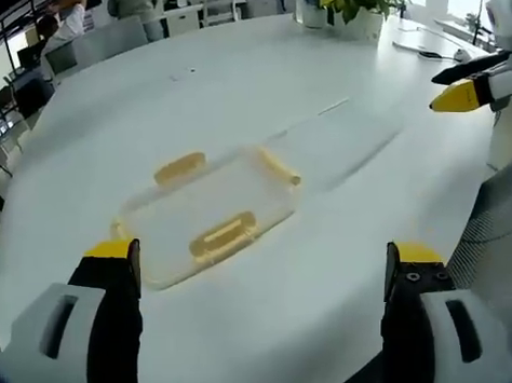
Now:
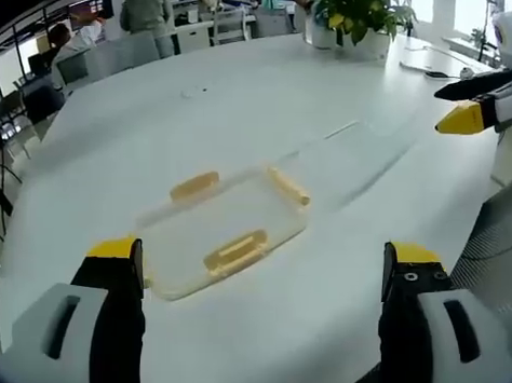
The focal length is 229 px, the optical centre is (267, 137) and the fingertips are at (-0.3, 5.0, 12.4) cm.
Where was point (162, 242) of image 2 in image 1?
[147, 228]
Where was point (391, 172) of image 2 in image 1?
[385, 151]
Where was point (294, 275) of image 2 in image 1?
[285, 261]
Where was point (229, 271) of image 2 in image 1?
[217, 257]
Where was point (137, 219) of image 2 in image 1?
[123, 204]
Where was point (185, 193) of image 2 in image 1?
[169, 175]
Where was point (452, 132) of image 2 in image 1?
[446, 110]
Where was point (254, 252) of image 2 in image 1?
[242, 237]
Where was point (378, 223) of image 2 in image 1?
[372, 206]
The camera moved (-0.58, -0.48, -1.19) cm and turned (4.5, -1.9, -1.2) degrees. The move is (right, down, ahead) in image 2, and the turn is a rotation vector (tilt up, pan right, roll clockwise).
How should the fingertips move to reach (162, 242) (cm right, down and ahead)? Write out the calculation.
Match in image 1: (147, 228)
Lens distortion: too large to triangulate
Depth by eye ~ 20.9 cm
Right of the camera ~ -11.3 cm
Down from the camera ~ 11.4 cm
Offset = (right, down, depth) - fingertips = (-11.3, 11.4, 20.9) - (-0.3, 5.0, 12.4) = (-11.0, 6.4, 8.5) cm
If I closed now, would that point be between the fingertips? no
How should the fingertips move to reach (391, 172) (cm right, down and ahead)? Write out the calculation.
Match in image 1: (385, 151)
Lens distortion: too large to triangulate
Depth by eye ~ 28.1 cm
Right of the camera ~ 17.2 cm
Down from the camera ~ 4.8 cm
Offset = (right, down, depth) - fingertips = (17.2, 4.8, 28.1) - (-0.3, 5.0, 12.4) = (17.5, -0.2, 15.7) cm
If I closed now, would that point be between the fingertips? no
